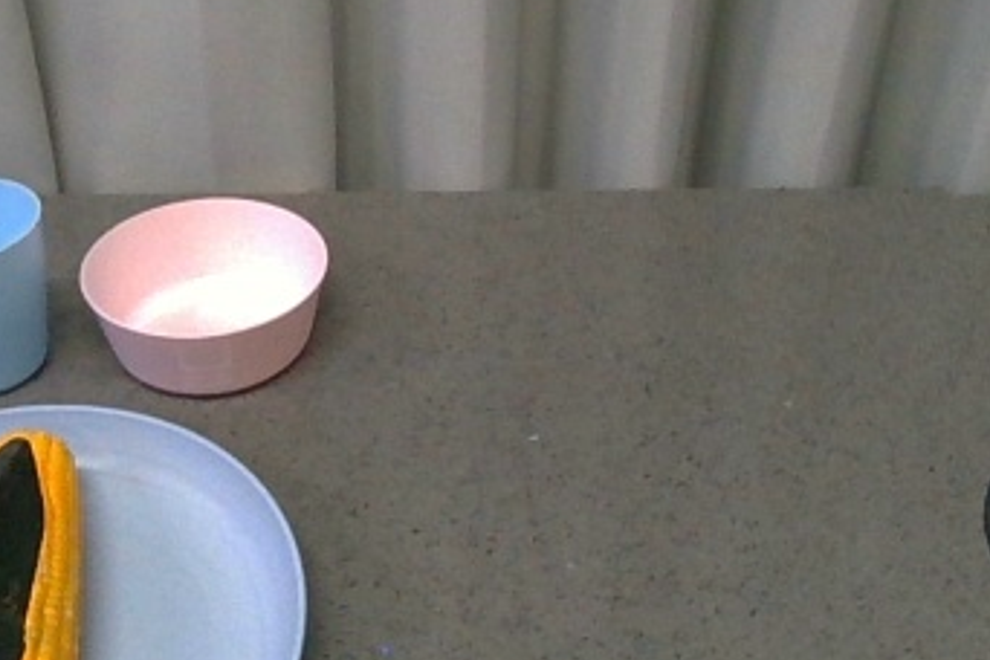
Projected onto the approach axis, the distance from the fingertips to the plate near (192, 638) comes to 20cm.
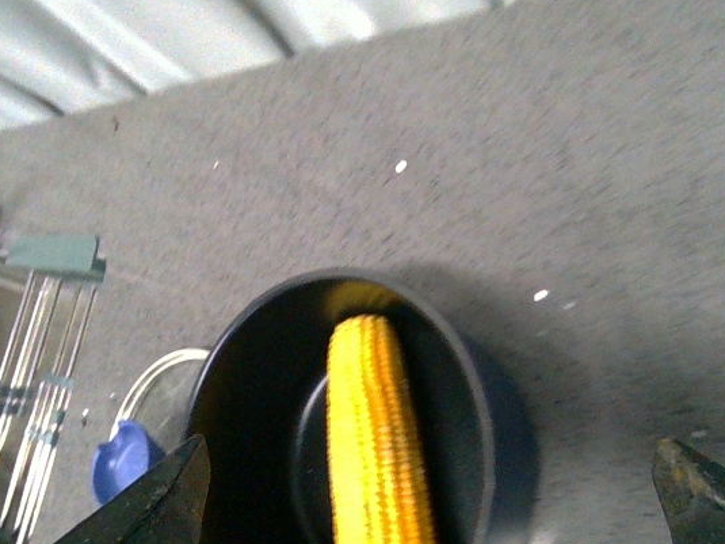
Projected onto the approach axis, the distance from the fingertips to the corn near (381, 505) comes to 10cm.
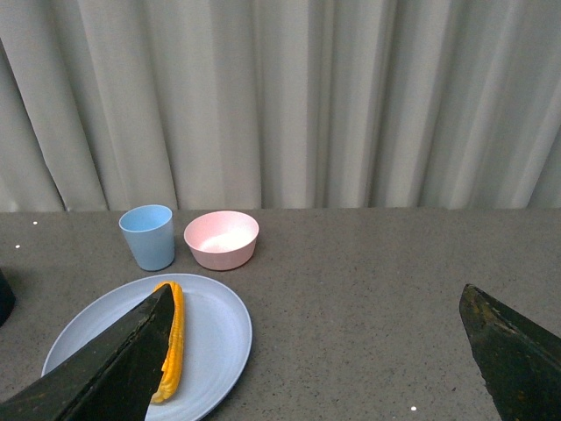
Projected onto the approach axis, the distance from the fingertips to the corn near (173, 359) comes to 16cm.
